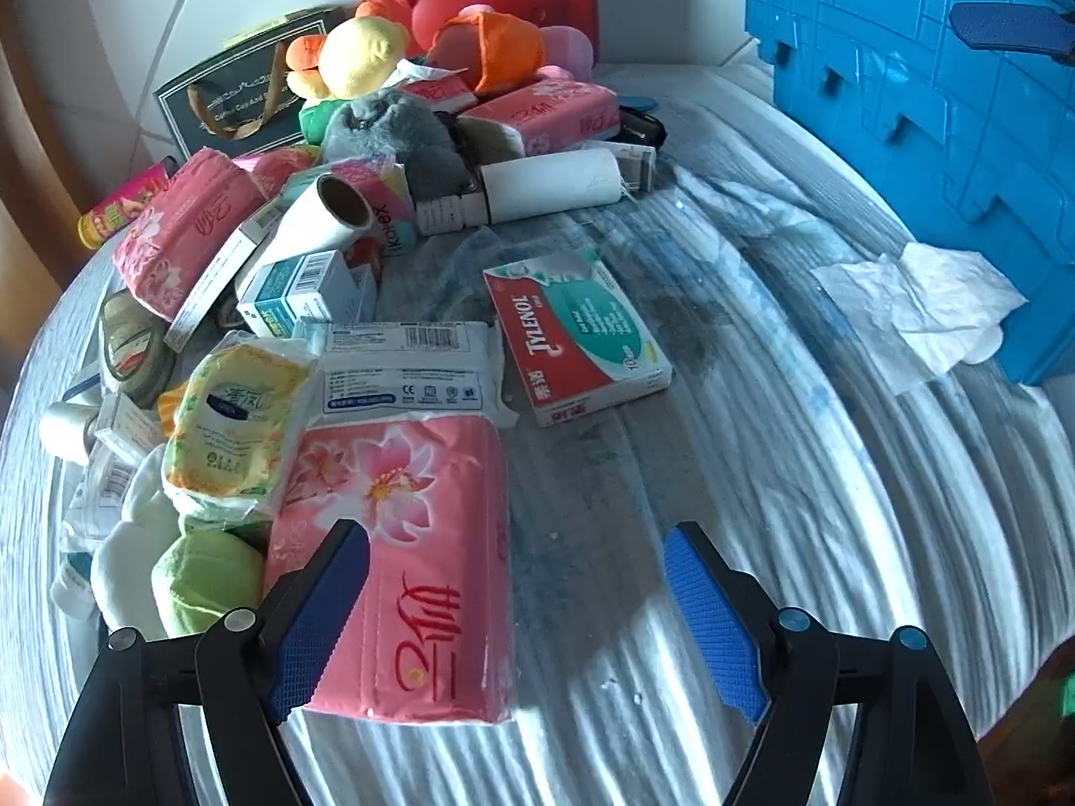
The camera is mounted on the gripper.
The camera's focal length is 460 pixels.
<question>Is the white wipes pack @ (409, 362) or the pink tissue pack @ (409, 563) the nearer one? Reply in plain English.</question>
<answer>Weighing the white wipes pack @ (409, 362) against the pink tissue pack @ (409, 563) for camera distance, the nearer is the pink tissue pack.</answer>
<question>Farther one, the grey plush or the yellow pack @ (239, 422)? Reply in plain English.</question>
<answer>Of the grey plush and the yellow pack @ (239, 422), the camera is farther from the grey plush.</answer>
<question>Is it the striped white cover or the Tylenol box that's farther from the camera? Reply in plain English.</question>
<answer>Of the striped white cover and the Tylenol box, the one farther from the camera is the Tylenol box.</answer>
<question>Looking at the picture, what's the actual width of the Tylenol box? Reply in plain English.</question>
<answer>Edge to edge, the Tylenol box spans 0.070 m.</answer>
